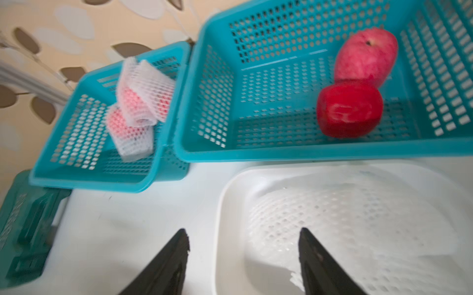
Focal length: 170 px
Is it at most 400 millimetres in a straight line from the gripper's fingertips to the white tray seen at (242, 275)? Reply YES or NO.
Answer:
YES.
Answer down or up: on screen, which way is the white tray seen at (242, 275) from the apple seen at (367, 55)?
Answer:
Down.
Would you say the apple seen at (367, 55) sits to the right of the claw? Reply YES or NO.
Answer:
YES.
